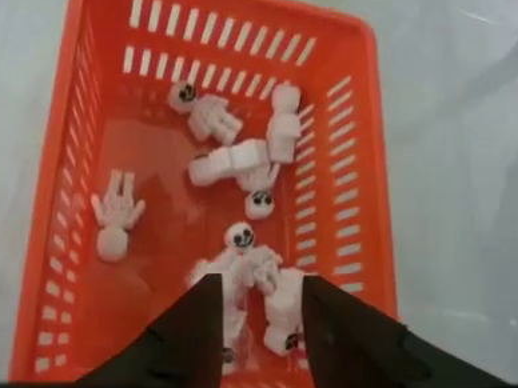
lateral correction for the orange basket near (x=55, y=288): Left
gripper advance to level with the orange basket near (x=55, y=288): 0.8in
